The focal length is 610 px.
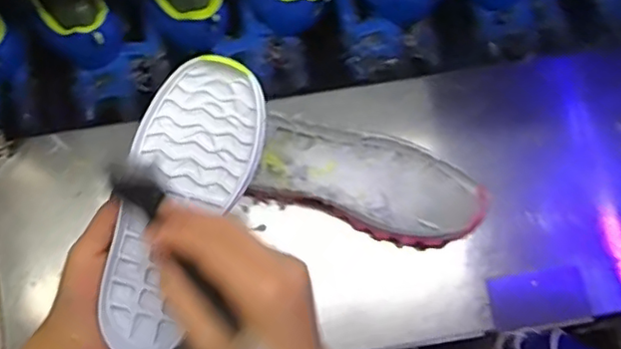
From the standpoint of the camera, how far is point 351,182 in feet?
1.790

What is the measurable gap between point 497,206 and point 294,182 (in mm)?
197

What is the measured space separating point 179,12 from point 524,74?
341 mm

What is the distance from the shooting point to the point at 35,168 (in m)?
0.542

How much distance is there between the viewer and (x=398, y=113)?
1.946ft

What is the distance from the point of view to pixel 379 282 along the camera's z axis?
27.17 inches

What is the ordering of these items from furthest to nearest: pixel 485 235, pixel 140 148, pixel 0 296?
pixel 485 235 → pixel 0 296 → pixel 140 148

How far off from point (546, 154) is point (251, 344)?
39.9 centimetres

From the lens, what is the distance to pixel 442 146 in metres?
0.598

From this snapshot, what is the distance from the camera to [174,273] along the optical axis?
13.64 inches

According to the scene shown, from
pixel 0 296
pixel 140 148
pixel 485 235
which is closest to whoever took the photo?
pixel 140 148

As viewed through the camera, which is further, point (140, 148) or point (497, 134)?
point (497, 134)

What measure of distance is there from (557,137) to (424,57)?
0.496 feet

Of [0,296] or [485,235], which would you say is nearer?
[0,296]

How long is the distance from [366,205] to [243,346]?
234 mm

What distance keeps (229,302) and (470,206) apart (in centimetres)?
29.2

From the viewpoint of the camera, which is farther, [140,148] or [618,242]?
[618,242]

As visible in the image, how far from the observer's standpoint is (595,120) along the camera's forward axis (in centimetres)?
61.0

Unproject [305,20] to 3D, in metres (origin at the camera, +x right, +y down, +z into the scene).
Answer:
(-0.008, -0.156, 0.613)

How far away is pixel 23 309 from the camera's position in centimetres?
52.0

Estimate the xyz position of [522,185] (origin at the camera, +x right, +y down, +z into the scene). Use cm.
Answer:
(19.6, 1.0, 59.8)

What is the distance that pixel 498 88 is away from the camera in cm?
61.7

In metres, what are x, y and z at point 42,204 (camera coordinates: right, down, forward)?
(-0.250, 0.028, 0.540)
